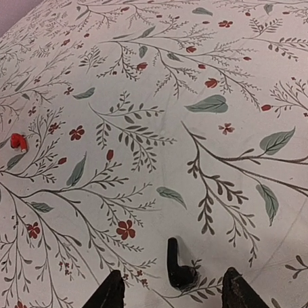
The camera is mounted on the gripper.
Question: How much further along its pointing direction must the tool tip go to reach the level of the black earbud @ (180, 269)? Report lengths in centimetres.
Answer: 2.3

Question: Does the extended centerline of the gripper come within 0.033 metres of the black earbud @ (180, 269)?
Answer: Yes.

